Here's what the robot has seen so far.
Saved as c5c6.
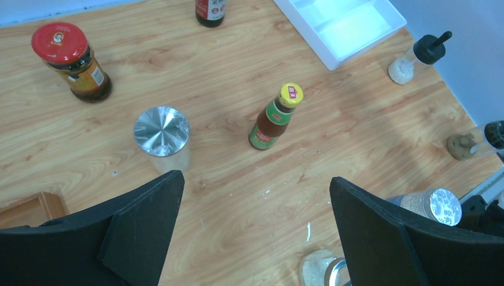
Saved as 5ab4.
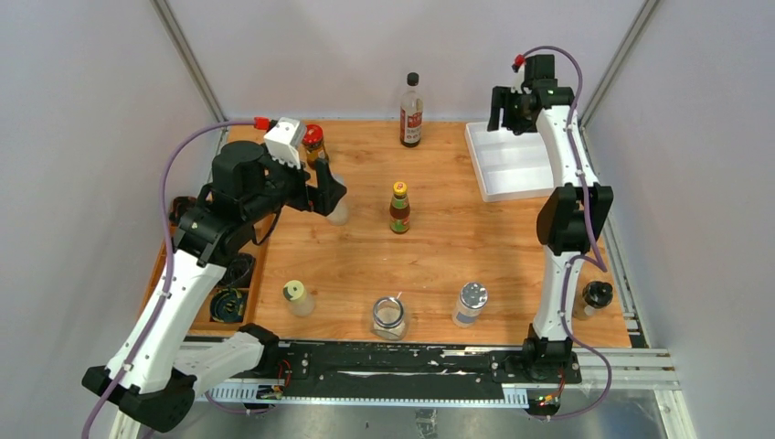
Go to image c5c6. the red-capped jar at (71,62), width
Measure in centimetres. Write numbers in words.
Six centimetres

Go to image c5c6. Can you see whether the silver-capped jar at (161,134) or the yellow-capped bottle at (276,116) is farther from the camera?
The yellow-capped bottle

